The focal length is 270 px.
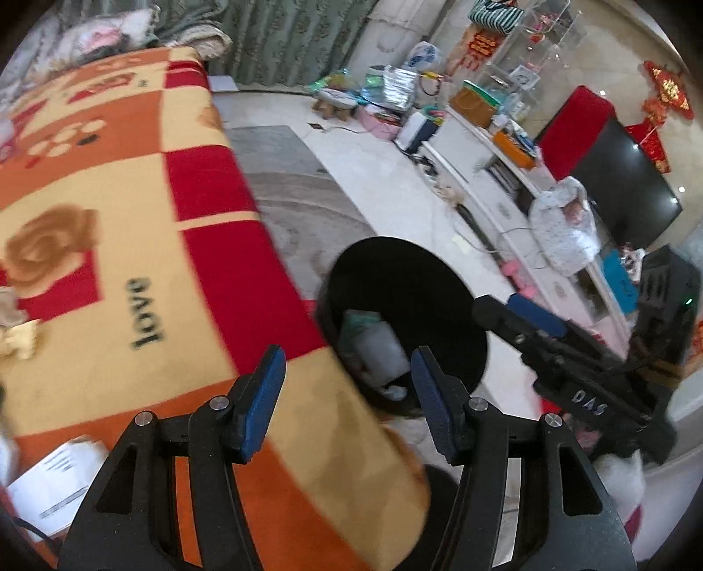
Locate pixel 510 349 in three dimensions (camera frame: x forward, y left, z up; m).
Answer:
(1.046, -0.732, -0.281)

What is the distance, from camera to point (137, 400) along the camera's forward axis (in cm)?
12.1

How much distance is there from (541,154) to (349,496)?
171.4cm

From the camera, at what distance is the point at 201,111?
11.94 inches

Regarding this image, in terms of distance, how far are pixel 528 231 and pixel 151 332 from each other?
1.554 meters

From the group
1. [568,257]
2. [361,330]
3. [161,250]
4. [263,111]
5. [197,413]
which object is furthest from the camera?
[263,111]

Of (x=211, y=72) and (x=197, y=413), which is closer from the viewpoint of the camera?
(x=197, y=413)

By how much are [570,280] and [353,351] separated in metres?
1.351

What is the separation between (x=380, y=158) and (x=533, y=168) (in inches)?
34.68

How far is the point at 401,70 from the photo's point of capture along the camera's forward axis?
4.760 feet

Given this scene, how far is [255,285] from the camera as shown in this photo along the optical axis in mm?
200

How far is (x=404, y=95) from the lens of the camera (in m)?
1.534

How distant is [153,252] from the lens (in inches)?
6.93

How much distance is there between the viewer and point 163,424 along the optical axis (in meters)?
0.063

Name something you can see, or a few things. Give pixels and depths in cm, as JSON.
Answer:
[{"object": "white TV cabinet", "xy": [497, 185], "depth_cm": 127.8}]

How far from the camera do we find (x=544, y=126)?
1.168 m

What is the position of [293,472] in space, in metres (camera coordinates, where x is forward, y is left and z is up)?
(0.139, 0.035, -0.117)

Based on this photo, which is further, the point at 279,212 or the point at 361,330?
the point at 279,212
